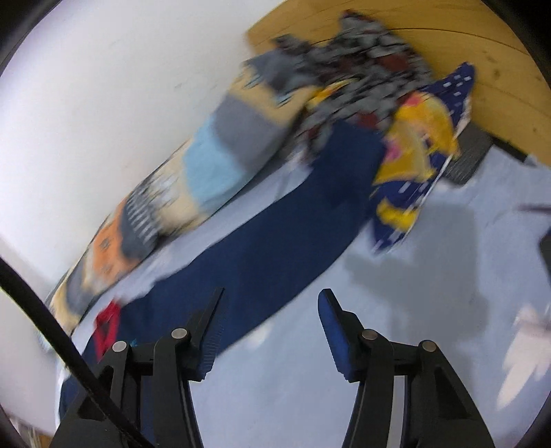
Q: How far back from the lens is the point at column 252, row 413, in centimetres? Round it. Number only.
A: 19
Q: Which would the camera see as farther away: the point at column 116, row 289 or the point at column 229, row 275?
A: point at column 116, row 289
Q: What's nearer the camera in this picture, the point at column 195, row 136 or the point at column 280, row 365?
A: point at column 280, row 365
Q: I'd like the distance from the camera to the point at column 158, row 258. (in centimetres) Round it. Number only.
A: 51
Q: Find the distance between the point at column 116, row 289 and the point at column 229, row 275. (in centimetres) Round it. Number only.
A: 50
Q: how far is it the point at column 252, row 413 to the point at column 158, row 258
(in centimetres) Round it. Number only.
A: 46
